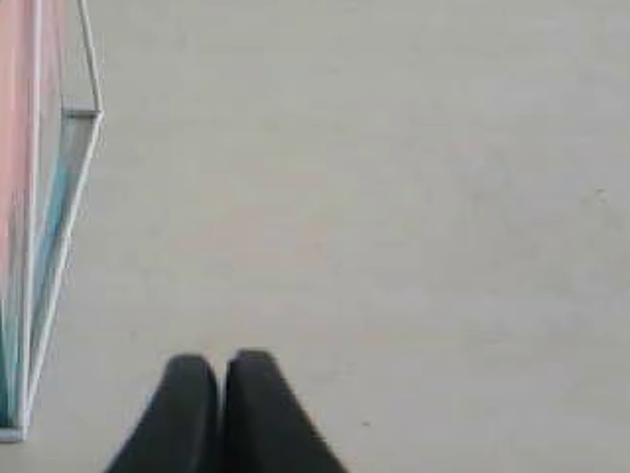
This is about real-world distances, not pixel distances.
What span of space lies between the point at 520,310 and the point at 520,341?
1.7 cm

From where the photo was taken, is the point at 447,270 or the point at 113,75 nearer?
the point at 447,270

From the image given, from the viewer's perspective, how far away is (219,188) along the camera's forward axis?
0.436 meters

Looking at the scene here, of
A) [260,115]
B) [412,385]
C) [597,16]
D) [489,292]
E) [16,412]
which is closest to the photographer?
[16,412]

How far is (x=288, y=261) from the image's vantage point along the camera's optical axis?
0.405 metres

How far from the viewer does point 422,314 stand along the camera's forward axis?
38.8cm

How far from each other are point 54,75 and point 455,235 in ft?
0.597

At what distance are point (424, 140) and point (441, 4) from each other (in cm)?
14.5

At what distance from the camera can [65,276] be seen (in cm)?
38.7

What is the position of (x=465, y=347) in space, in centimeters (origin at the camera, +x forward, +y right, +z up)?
(37.7, 5.6, -4.1)

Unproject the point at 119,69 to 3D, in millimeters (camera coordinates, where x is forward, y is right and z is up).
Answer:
(507, -104, 89)

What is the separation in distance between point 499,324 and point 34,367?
177mm

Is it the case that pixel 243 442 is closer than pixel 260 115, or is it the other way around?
pixel 243 442

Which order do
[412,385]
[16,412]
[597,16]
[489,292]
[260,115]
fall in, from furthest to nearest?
[597,16] > [260,115] > [489,292] > [412,385] > [16,412]

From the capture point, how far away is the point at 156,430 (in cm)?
9.6

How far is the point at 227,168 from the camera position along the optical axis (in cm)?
44.8

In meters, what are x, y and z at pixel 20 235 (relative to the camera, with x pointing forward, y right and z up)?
(0.313, -0.097, 0.000)

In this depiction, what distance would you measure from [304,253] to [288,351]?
5.5 cm

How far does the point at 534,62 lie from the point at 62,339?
31.2 centimetres

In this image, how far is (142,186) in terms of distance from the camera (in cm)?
43.3

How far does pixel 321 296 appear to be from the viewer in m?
0.390

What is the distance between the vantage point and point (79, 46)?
52.2 centimetres

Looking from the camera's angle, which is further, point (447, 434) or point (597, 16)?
point (597, 16)
